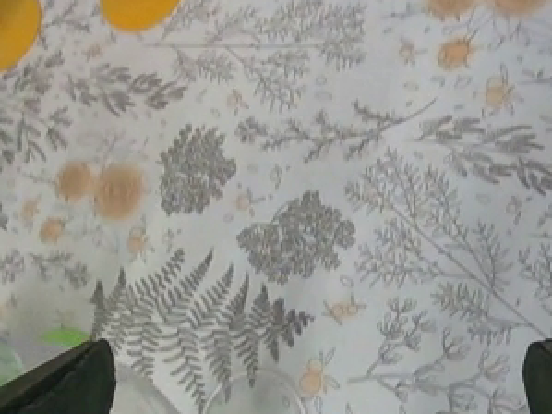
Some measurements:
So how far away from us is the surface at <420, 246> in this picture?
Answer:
around 40.3cm
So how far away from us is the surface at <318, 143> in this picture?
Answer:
around 44.9cm
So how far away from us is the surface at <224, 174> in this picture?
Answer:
around 47.1cm
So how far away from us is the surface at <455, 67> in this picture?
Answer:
around 42.8cm
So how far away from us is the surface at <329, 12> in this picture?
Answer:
around 47.6cm
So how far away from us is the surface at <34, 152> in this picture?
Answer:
around 54.4cm
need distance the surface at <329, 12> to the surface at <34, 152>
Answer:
around 23.8cm
